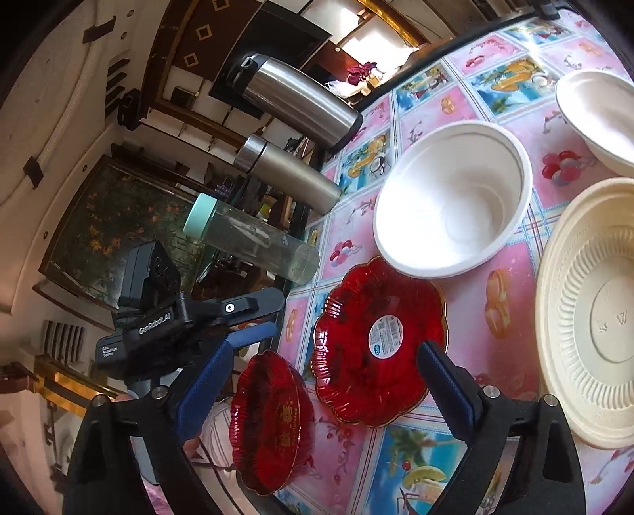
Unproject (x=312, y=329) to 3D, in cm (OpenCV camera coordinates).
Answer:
(-1.5, 7.7, 32.9)

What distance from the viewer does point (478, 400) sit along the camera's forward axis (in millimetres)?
62

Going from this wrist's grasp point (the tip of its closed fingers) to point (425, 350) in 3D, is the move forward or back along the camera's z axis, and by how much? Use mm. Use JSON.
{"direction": "back", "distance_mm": 30}

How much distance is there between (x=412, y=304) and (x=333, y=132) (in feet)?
1.397

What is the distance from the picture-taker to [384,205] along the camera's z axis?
22.1 centimetres

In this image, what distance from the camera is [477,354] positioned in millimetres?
147

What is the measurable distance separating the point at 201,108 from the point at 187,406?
3193 mm

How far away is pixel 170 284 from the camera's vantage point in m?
0.212

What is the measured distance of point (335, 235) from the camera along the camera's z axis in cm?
37.5

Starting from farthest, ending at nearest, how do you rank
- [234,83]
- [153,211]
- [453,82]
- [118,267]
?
[153,211], [118,267], [234,83], [453,82]

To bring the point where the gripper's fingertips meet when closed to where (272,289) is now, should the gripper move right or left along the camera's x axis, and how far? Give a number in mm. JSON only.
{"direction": "left", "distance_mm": 37}

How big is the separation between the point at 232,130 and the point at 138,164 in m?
1.557

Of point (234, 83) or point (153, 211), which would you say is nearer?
point (234, 83)

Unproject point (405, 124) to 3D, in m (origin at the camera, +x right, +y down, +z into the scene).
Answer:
(0.134, -0.242, 0.330)

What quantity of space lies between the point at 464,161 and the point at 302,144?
2.601 meters

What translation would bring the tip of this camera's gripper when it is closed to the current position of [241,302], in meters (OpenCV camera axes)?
(-0.055, -0.017, 0.023)

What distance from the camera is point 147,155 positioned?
2.641 m

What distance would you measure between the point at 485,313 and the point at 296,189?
1.100 feet

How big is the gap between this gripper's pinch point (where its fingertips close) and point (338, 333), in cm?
14.4

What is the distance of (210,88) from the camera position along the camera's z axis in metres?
1.830

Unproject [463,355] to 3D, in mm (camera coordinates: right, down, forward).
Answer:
(106, 64, 157)

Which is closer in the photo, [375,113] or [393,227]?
[393,227]

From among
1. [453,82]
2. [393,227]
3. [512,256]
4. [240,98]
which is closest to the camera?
[512,256]

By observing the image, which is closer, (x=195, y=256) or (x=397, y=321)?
(x=397, y=321)

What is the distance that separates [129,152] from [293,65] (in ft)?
8.888

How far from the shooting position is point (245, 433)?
12.00 inches

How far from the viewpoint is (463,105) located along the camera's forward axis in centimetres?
23.2
